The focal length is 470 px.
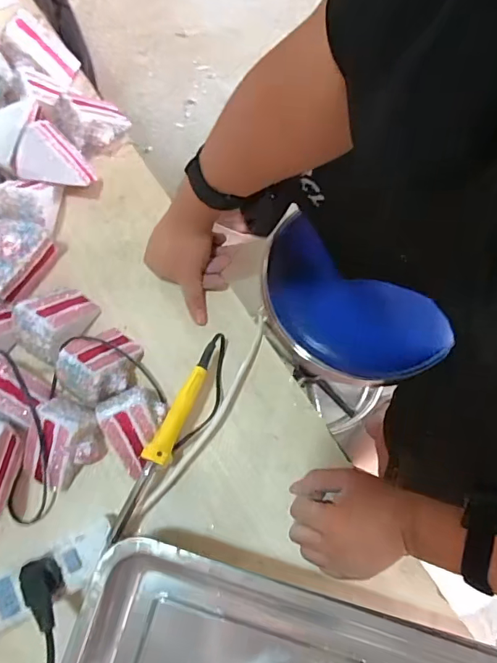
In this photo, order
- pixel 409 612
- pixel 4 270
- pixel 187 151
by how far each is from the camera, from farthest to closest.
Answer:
pixel 187 151, pixel 4 270, pixel 409 612

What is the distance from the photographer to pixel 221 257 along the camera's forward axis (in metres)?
0.558

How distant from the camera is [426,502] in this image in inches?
16.83

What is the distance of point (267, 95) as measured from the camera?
1.162 ft

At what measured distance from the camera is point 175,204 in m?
0.509

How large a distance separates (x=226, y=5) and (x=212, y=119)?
51.0 centimetres

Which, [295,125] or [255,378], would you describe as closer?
[295,125]

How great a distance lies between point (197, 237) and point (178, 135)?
117.6cm

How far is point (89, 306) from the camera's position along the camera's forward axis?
54.4 cm

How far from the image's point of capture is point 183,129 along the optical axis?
157.9 centimetres

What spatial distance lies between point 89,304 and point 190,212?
0.160 m

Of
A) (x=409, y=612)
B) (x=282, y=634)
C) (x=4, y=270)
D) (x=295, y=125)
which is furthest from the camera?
(x=4, y=270)

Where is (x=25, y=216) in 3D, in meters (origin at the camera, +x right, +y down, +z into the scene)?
(-0.261, -0.132, 0.545)

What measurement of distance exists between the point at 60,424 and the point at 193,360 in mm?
166

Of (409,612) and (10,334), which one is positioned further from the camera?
(10,334)

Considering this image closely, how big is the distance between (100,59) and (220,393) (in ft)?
4.988

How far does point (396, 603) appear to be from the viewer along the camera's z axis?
0.445 metres

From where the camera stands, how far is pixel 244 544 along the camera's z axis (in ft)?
1.519

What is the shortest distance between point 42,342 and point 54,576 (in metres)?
0.234

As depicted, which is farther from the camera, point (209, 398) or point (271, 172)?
point (209, 398)

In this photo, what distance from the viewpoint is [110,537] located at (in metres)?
0.415

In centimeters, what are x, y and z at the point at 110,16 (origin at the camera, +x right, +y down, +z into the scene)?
(-48.9, -109.8, 172.9)

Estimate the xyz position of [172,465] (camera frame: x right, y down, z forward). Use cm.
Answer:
(-8.1, 14.3, 48.0)
